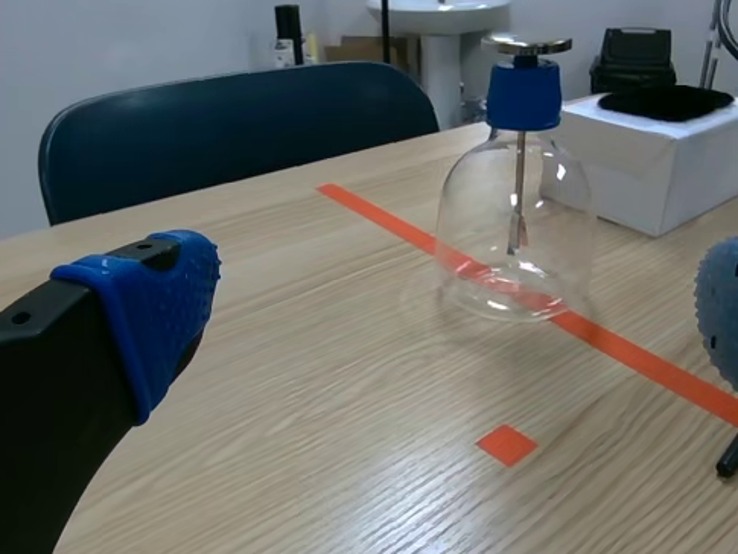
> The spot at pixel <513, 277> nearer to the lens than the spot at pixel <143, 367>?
no
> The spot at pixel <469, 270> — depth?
about 344 millimetres
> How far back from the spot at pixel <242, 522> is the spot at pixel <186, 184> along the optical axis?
about 347 millimetres
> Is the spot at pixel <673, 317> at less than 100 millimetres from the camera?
no
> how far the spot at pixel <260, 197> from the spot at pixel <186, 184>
about 96 millimetres
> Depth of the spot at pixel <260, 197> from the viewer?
about 532 millimetres
